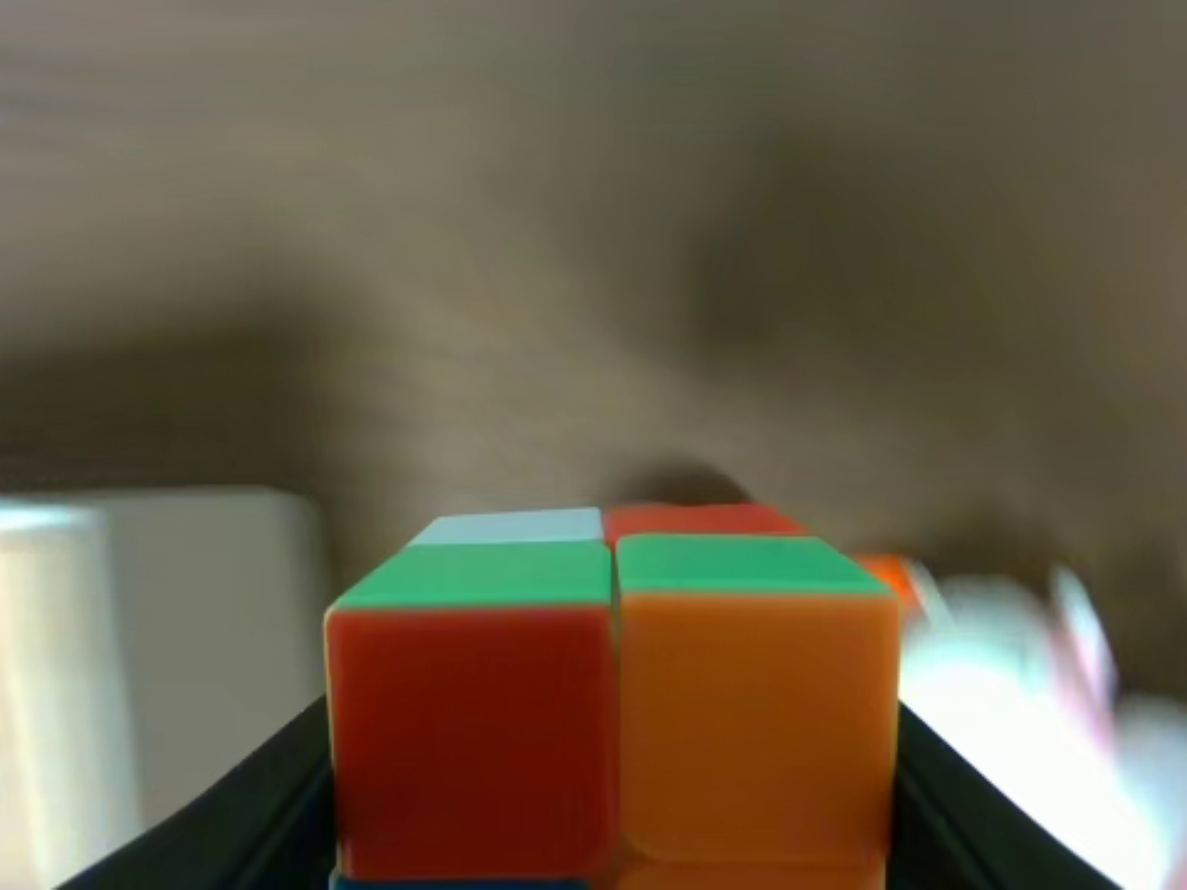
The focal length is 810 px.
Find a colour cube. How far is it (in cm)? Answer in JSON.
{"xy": [612, 671], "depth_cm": 7.0}
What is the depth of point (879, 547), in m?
0.240
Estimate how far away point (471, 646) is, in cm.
7.0
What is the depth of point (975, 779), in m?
0.070
